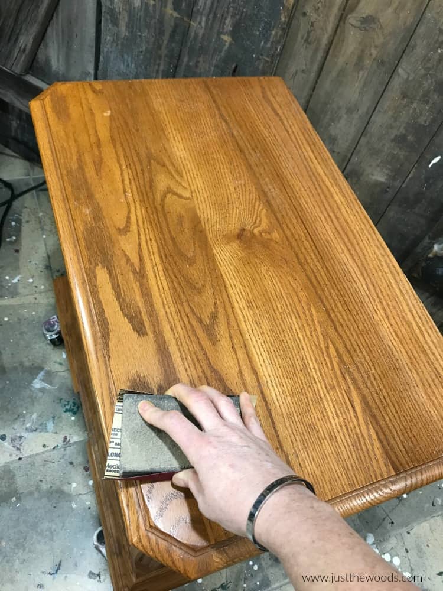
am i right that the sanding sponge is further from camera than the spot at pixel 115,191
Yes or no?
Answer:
no
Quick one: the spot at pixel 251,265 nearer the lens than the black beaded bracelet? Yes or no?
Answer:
no
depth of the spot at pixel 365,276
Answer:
734 mm
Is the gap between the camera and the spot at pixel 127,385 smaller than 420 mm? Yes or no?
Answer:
no
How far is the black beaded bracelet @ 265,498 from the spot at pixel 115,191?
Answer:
401 mm
